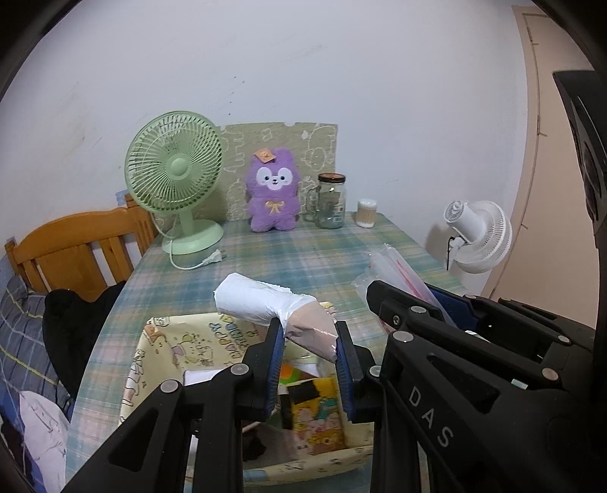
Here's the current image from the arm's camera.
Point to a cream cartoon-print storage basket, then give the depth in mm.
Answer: (151, 364), 176 millimeters
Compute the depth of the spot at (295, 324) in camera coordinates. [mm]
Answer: 114 millimeters
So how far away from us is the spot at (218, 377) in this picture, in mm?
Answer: 73 millimeters
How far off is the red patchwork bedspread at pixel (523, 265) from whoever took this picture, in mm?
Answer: I can't answer that: there isn't a red patchwork bedspread in the photo.
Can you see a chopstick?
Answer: no
